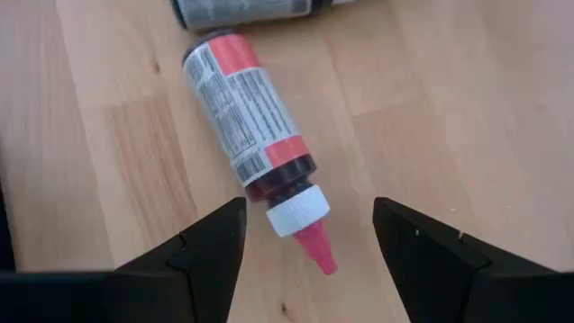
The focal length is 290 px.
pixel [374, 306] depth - 15 cm
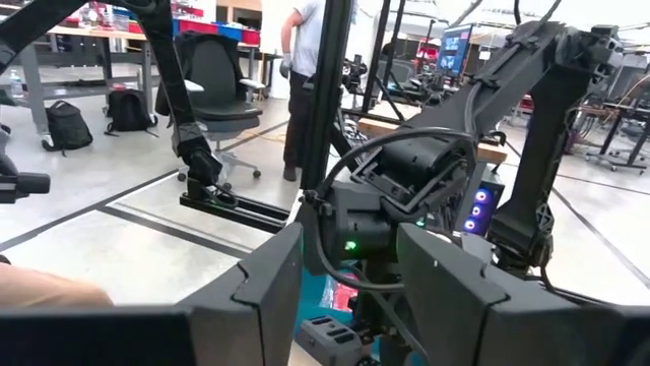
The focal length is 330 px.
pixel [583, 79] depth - 37 cm
